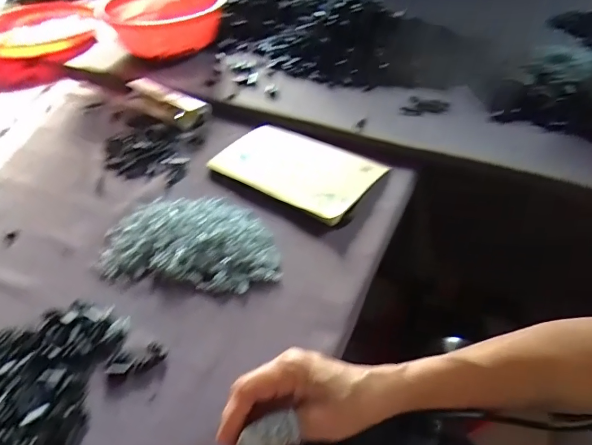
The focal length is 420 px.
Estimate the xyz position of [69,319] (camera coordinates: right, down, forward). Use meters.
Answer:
(-0.213, 0.091, 0.391)

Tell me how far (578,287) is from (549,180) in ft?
0.636

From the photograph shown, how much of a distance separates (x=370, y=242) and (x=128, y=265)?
0.273 metres

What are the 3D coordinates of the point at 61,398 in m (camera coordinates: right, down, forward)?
(-0.193, 0.145, 0.343)

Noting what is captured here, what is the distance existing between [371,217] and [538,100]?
35.9 cm

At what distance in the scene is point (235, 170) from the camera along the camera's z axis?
578mm

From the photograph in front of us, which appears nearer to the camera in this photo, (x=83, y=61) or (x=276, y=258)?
(x=276, y=258)

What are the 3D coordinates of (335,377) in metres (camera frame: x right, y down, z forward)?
(0.028, 0.111, 0.302)

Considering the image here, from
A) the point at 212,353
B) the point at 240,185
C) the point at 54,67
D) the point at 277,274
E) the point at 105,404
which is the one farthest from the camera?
the point at 54,67

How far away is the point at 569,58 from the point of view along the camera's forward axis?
0.776 meters

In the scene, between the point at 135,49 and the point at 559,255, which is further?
the point at 135,49

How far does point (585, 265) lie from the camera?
593 millimetres

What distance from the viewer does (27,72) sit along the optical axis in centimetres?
81.0

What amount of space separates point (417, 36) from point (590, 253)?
0.445 m

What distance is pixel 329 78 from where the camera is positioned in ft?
2.454

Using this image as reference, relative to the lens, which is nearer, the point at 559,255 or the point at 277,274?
the point at 277,274

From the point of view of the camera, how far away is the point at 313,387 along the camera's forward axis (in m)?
0.296

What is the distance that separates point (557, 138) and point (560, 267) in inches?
7.43

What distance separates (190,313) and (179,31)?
590 millimetres

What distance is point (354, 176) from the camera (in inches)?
22.40

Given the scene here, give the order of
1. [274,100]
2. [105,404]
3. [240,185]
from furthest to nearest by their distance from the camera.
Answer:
1. [274,100]
2. [240,185]
3. [105,404]

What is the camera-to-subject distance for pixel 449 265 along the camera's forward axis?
2.614ft

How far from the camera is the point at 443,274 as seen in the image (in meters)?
0.816
